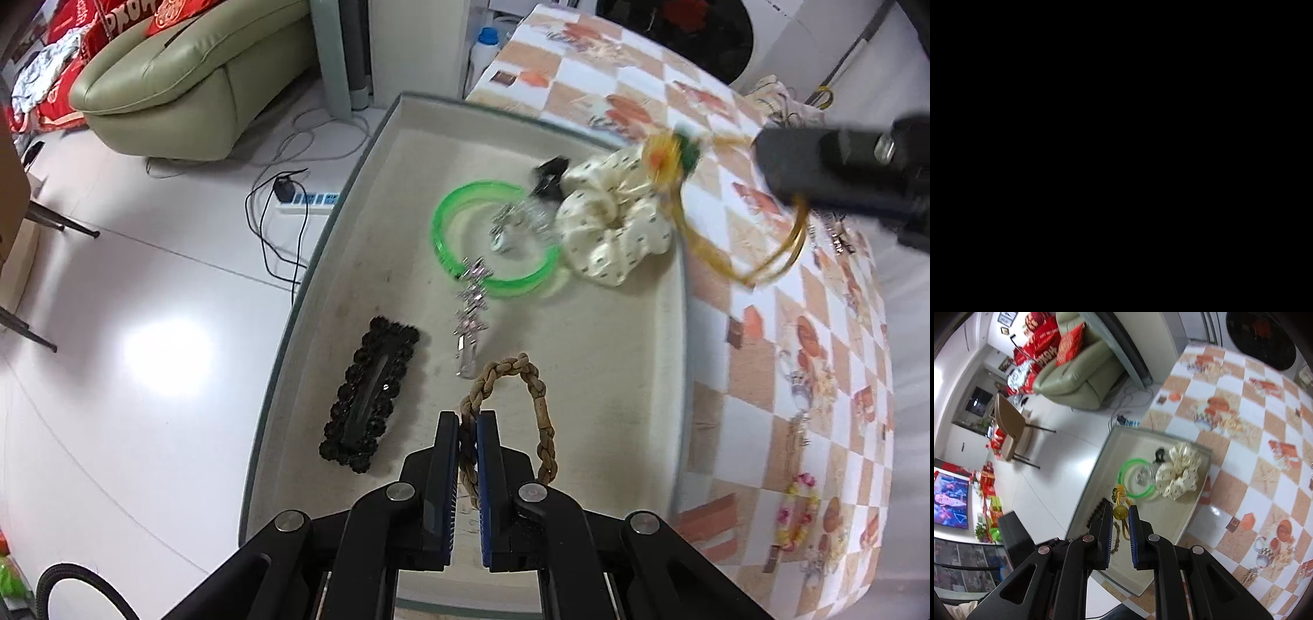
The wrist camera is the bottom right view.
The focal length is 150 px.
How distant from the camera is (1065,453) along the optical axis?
1.290 meters

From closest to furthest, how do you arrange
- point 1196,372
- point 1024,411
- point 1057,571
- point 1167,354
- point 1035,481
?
point 1057,571 < point 1196,372 < point 1167,354 < point 1035,481 < point 1024,411

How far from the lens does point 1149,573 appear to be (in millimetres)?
225

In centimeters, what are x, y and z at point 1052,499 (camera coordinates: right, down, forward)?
(-63.4, 24.0, 125.0)

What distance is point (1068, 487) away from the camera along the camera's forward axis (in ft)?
3.841

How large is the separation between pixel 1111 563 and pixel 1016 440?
54.10 inches

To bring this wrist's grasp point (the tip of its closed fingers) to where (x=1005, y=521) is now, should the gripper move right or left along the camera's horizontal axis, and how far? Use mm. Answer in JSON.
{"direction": "left", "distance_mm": 129}

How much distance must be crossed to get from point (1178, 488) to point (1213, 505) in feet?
0.248

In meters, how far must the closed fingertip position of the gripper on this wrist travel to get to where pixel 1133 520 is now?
0.036

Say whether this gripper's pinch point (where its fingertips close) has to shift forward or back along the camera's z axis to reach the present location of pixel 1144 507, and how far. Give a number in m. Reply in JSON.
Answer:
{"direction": "forward", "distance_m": 0.134}

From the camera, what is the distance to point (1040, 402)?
201.1 cm

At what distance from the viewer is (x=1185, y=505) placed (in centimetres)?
23.0

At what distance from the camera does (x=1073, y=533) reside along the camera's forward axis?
307 millimetres

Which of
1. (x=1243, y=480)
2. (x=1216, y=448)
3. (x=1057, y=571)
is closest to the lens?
(x=1057, y=571)

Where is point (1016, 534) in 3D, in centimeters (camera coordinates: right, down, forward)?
(-9.7, 5.7, 10.3)

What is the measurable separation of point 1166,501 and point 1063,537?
113.3cm

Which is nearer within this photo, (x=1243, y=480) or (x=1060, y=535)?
(x=1243, y=480)

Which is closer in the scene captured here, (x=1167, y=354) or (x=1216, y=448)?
(x=1216, y=448)

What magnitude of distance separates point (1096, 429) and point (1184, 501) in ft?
3.496

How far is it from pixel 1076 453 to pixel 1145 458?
3.367 ft

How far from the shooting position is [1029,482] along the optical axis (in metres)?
1.527

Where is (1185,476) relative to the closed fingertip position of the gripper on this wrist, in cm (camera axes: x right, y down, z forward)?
(9.8, -3.2, 7.5)

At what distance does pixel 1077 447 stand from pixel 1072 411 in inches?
19.01

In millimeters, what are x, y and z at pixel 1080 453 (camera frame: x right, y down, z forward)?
(-326, -170, 1185)

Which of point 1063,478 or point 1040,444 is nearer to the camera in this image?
point 1063,478

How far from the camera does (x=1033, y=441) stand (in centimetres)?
172.3

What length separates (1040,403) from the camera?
78.68 inches
